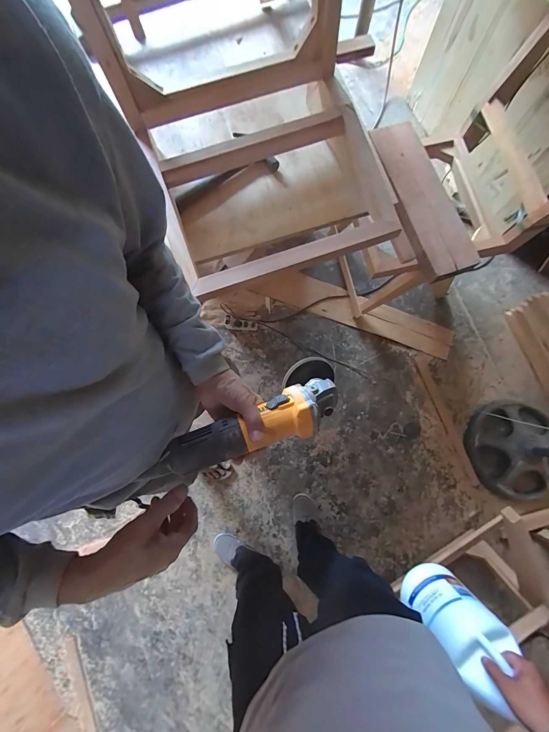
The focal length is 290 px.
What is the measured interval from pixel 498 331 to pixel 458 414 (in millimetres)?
446

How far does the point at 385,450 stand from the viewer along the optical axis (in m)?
1.277

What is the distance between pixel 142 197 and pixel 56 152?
0.409 feet

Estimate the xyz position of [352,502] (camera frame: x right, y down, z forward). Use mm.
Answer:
(330, 580, 1240)

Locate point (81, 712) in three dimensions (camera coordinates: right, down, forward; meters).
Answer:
(-0.726, 1.302, 1.099)

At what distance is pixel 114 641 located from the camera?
1130 mm

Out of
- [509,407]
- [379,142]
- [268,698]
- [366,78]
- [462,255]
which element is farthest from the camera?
[366,78]

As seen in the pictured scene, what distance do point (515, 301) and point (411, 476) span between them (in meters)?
0.960

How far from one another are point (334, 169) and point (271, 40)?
436mm

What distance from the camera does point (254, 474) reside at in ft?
4.161

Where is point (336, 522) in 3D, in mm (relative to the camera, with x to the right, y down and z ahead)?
(258, 650, 1215)

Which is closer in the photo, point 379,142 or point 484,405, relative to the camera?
point 379,142

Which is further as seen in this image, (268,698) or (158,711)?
(158,711)

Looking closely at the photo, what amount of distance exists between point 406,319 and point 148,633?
5.582 feet

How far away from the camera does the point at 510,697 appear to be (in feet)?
1.490

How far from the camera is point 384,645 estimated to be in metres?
0.445

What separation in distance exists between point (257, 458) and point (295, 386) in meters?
0.917

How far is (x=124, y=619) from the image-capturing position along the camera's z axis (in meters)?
1.156

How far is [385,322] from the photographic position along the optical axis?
1.391 m

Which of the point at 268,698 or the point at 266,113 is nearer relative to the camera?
the point at 268,698

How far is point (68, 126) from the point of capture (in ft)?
0.537

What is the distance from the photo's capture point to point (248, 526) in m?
1.225

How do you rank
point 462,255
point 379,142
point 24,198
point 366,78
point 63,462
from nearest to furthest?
point 24,198, point 63,462, point 462,255, point 379,142, point 366,78
